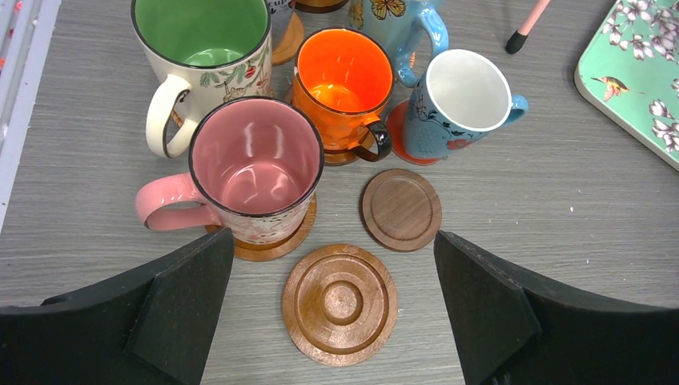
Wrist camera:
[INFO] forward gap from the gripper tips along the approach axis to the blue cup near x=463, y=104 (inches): 8.2
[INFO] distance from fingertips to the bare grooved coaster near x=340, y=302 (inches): 7.7
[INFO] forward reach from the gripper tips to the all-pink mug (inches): 5.5
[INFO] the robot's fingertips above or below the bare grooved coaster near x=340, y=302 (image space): above
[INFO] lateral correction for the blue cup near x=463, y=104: right
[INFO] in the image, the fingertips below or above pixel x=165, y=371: above
